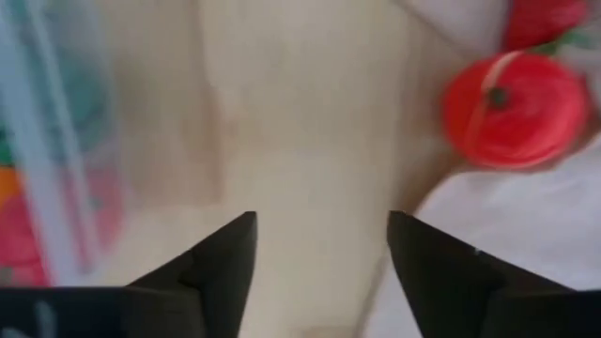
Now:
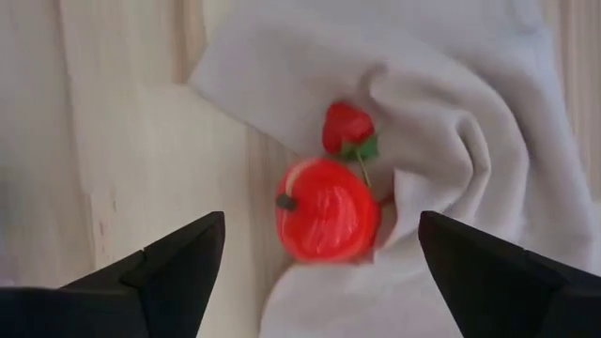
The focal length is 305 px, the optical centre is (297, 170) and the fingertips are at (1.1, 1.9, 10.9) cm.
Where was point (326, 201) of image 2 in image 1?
[543, 97]
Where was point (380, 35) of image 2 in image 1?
out of view
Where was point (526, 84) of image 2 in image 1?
out of view
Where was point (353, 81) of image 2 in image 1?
out of view
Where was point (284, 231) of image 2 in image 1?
[476, 135]
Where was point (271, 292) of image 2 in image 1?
[426, 198]
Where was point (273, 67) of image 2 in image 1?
out of view
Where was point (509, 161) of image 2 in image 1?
out of view
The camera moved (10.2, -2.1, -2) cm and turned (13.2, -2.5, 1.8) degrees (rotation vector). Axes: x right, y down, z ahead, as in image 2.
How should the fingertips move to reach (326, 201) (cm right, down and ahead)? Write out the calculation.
Same point in image 1: (543, 97)
Lens distortion: small
Without the rotation = (543, 97) rotated by (-13.2, 2.5, -1.8) degrees = (556, 159)
Parallax in x = 556 - 326 = 230 px
Pixels from centre = 556 - 297 = 259 px
Depth = (focal length * move right - pixels from centre * move ahead) / parallax = (305 * 10.2 - 259 * (-2)) / 230 = (3111 - (-518)) / 230 = 3629 / 230 = 15.8 cm
Right of the camera = (x - centre x) * depth / focal length = (326 - 297) * 15.8 / 305 = 1.5 cm
Down from the camera = (y - centre y) * depth / focal length = (201 - 170) * 15.8 / 305 = 1.6 cm
From the fingertips = (right, down, depth) - fingertips = (1.5, 1.6, 15.8) - (1.1, 1.9, 10.9) = (0.4, -0.3, 4.9) cm
Between the fingers? no
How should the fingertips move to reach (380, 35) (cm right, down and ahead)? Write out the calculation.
Same point in image 1: out of view, so can't triangulate
Depth: about 17.2 cm
Right of the camera = (x - centre x) * depth / focal length = (380 - 297) * 17.2 / 305 = 4.7 cm
Down from the camera = (y - centre y) * depth / focal length = (35 - 170) * 17.2 / 305 = -7.6 cm
From the fingertips = (right, down, depth) - fingertips = (4.7, -7.6, 17.2) - (1.1, 1.9, 10.9) = (3.6, -9.5, 6.3) cm
Between the fingers? no
